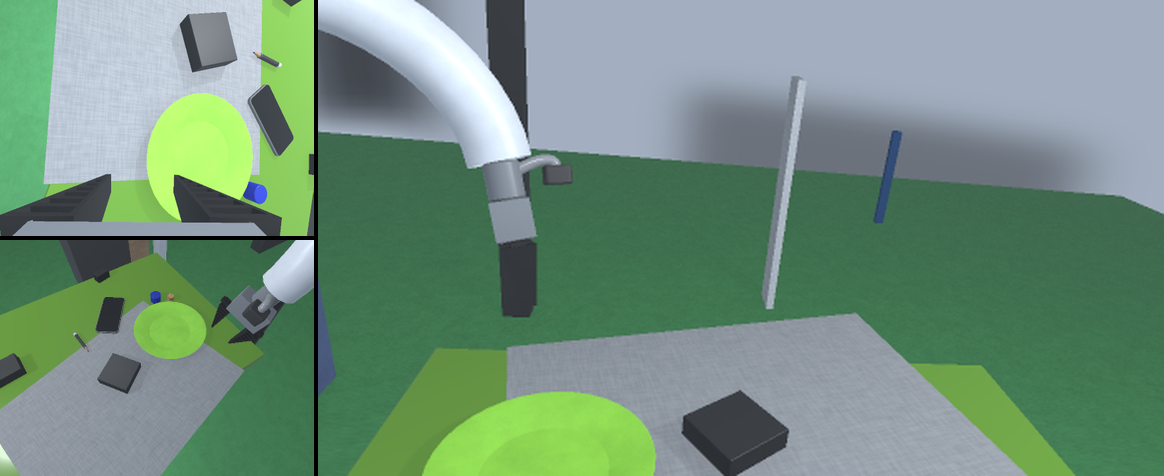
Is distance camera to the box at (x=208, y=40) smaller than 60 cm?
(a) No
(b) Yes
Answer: b
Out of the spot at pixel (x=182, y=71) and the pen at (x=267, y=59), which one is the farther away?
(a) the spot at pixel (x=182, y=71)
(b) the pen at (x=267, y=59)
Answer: b
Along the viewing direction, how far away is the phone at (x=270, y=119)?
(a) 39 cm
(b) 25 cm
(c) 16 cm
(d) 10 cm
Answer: a
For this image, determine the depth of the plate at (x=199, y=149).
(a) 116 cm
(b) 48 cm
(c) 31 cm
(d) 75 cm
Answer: c
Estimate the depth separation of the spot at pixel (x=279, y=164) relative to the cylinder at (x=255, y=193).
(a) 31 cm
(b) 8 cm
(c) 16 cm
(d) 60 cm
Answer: b
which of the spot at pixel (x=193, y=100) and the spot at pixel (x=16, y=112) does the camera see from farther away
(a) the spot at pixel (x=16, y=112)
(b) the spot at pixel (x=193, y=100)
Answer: a
